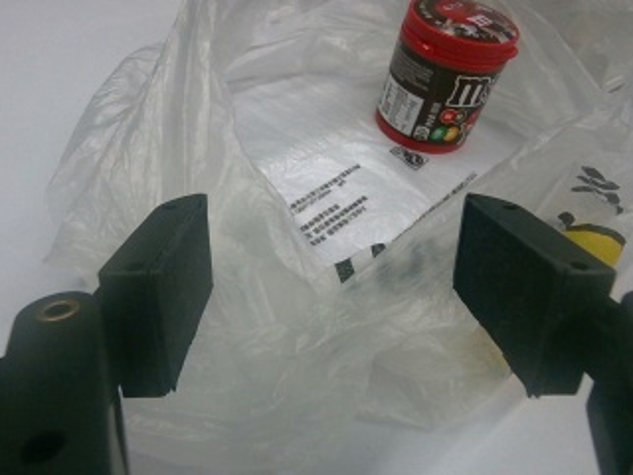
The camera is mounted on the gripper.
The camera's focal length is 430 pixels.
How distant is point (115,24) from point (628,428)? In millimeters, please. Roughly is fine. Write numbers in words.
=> three hundred ninety-three millimetres
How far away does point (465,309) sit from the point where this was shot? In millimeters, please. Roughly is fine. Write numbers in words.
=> one hundred forty-eight millimetres
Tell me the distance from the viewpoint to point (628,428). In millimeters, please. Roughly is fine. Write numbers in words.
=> sixty-four millimetres
